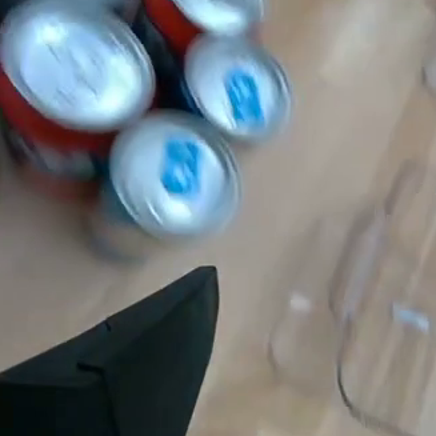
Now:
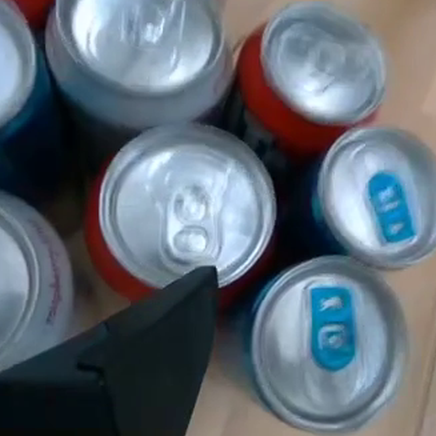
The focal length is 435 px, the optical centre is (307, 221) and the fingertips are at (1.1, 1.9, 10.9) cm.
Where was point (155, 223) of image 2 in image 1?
[51, 68]
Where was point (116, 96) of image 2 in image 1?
out of view
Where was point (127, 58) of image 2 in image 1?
out of view
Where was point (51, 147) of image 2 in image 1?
out of view
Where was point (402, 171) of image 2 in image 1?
[259, 78]
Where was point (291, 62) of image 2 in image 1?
out of view
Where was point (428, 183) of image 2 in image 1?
[278, 89]
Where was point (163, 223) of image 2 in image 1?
[57, 70]
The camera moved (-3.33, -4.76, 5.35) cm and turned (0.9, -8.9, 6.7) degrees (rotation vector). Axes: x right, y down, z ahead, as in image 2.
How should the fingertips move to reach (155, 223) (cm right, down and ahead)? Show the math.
Match in image 1: (51, 68)
Lens distortion: small
Without the rotation = (51, 68) rotated by (-0.9, 8.9, -6.7) degrees = (122, 111)
Shift in y = 111 - 223 = -112 px
Pixels from centre = 111 - 221 = -110 px
Depth = (focal length × move down - pixels from centre × move ahead) / shift = (435 × (-4.76) - (-110) × 5.35) / (-112) = (-2070.6 - (-588.5)) / (-112) = -1482.1 / (-112) = 13.2 cm
Right of the camera = (x - centre x) × depth / focal length = (155 - 307) × 13.2 / 435 = -4.6 cm
Down from the camera = (y - centre y) × depth / focal length = (223 - 221) × 13.2 / 435 = 0.1 cm
From the fingertips = (right, down, depth) - fingertips = (-4.6, 0.1, 13.2) - (1.1, 1.9, 10.9) = (-5.7, -1.8, 2.3) cm
Between the fingers? no
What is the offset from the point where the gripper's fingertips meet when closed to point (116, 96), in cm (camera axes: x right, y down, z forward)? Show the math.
Match in image 1: out of view, so can't triangulate
Depth by eye ≈ 14.3 cm
Right of the camera = (x - centre x) × depth / focal length = (116 - 307) × 14.3 / 435 = -6.3 cm
Down from the camera = (y - centre y) × depth / focal length = (96 - 221) × 14.3 / 435 = -4.1 cm
From the fingertips = (right, down, depth) - fingertips = (-6.3, -4.1, 14.3) - (1.1, 1.9, 10.9) = (-7.4, -6.0, 3.4) cm
Between the fingers? no
